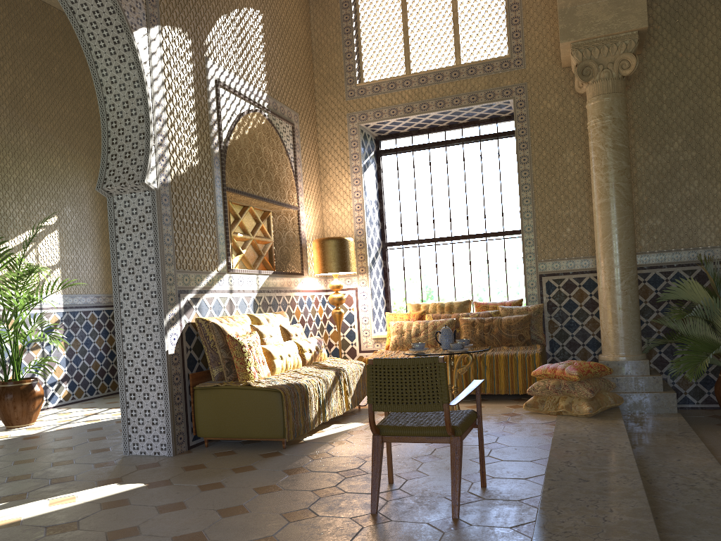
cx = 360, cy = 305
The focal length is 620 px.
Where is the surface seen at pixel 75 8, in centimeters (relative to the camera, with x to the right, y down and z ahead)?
(-317, -331, 694)

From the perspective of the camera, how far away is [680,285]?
350 inches

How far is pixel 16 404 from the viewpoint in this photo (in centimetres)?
982

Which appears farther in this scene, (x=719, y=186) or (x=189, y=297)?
(x=719, y=186)

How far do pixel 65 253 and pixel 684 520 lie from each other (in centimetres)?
1167

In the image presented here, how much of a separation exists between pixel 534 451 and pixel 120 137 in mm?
5857

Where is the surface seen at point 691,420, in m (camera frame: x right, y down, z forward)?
(4.82, 1.68, 9.07)

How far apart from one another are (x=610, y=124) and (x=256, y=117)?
5364 mm

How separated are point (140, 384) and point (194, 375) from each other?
2.09ft

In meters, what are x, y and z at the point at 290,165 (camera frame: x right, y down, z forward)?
(-1.20, -2.40, 10.69)

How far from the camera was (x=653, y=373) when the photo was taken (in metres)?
9.29

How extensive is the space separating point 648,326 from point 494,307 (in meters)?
2.46

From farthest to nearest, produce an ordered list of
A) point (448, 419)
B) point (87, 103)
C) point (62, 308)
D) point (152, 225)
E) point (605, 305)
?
point (87, 103)
point (62, 308)
point (605, 305)
point (152, 225)
point (448, 419)

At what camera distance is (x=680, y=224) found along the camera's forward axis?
32.4ft

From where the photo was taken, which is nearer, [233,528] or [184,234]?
[233,528]

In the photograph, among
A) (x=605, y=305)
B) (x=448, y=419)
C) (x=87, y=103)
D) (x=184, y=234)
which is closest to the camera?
(x=448, y=419)

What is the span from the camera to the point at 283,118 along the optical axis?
10510mm

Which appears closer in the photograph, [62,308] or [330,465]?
[330,465]

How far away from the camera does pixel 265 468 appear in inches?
254

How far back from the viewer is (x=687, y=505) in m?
5.13

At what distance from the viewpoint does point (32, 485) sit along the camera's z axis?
6338 millimetres

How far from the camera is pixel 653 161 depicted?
32.8 ft

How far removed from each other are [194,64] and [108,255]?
669cm
